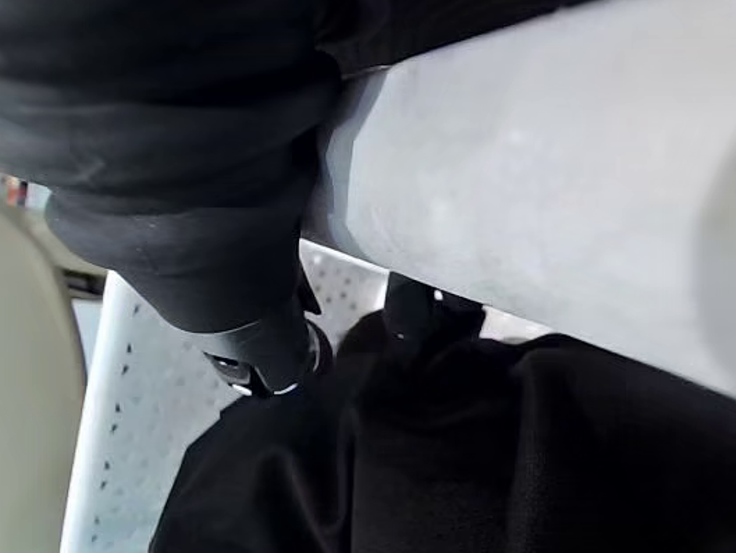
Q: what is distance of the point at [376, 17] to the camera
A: About 6.4 centimetres
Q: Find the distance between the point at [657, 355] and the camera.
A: About 5.1 centimetres
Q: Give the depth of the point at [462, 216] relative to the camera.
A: About 5.9 centimetres
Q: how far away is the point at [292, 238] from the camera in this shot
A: About 7.1 centimetres
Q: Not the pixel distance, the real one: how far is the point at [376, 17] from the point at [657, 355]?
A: About 6.1 centimetres
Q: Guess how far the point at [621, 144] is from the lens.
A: About 4.3 centimetres
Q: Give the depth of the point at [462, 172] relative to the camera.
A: About 5.7 centimetres
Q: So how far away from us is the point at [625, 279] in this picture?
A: About 4.7 centimetres
